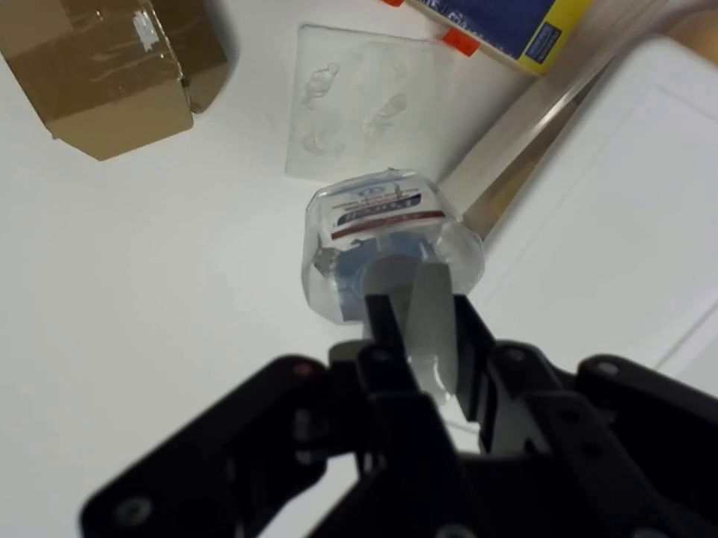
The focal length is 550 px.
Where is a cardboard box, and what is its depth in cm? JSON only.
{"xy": [116, 60], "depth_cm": 37.9}
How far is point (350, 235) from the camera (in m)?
0.191
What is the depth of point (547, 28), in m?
0.389
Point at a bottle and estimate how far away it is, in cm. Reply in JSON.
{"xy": [381, 219], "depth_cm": 19.2}
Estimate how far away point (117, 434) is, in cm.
62.7
